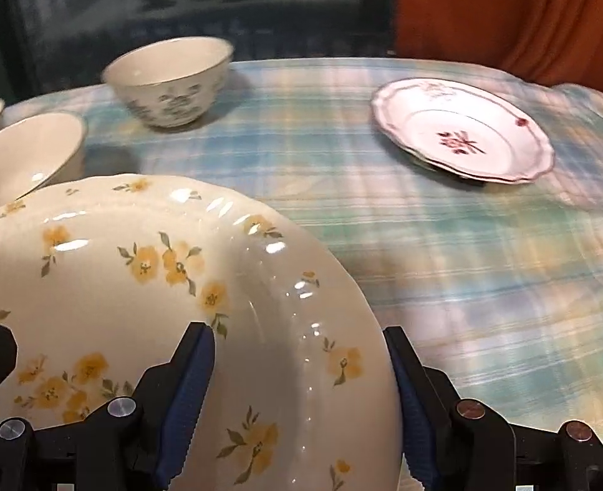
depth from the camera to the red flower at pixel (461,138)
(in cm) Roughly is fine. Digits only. 34
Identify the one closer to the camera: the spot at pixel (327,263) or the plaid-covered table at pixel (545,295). spot at pixel (327,263)
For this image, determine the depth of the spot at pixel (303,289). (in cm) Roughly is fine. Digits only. 12
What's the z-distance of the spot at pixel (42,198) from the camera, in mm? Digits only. 147
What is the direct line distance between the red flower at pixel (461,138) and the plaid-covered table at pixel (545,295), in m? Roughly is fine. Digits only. 0.18
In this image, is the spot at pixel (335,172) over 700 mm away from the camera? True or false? false
